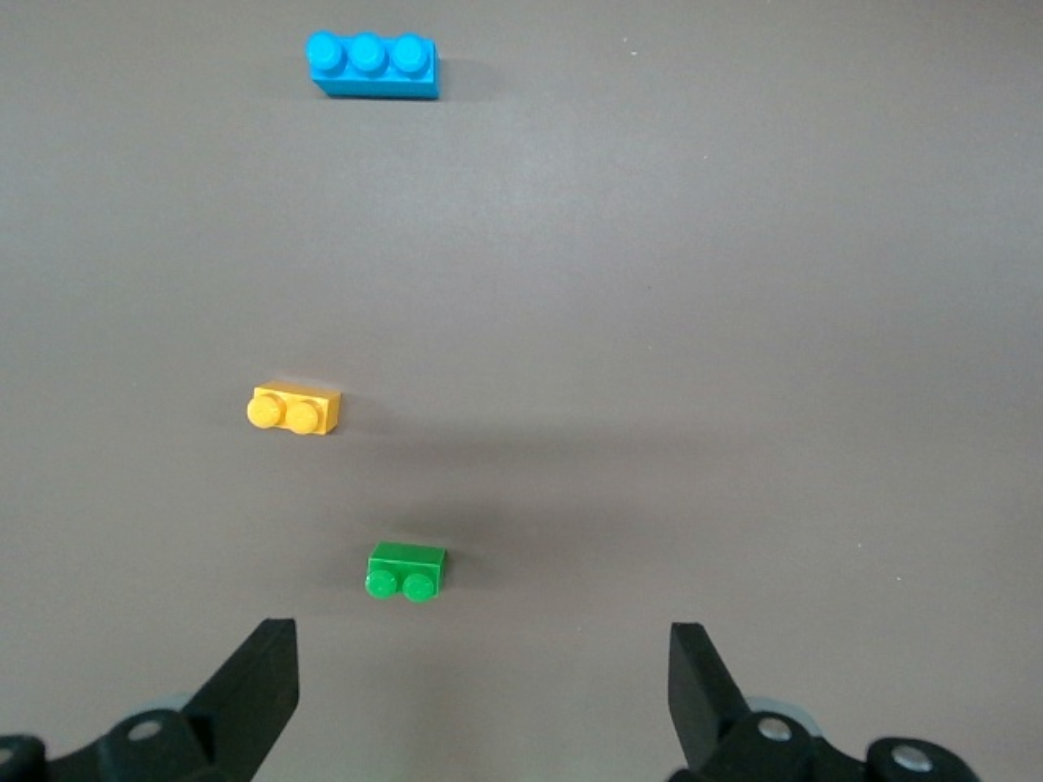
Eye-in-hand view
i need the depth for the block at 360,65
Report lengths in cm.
46.6 centimetres.

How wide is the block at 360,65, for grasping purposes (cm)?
About 5.1 centimetres.

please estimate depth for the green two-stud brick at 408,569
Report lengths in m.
Looks like 0.543 metres.

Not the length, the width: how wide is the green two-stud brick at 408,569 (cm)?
Probably around 4.4 centimetres.

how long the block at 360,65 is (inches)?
close to 3.7 inches

